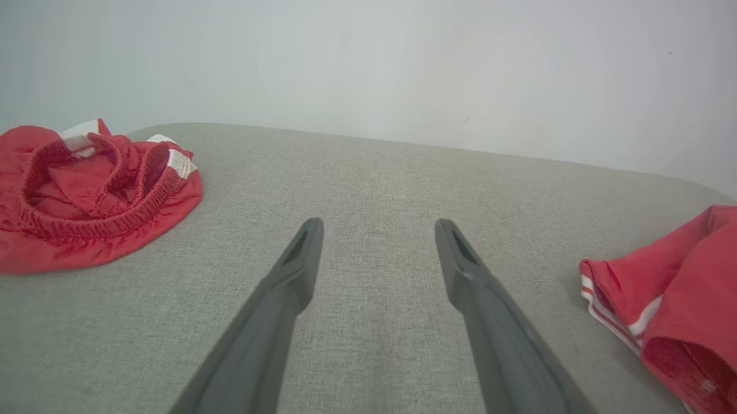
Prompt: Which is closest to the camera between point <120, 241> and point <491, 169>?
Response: Point <120, 241>

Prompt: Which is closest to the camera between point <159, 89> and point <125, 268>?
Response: Point <125, 268>

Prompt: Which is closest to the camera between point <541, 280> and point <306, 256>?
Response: Point <306, 256>

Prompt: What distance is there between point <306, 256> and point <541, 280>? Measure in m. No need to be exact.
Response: 0.21 m

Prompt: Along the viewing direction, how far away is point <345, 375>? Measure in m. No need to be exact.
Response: 0.16 m

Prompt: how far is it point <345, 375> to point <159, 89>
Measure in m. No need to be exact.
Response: 0.66 m

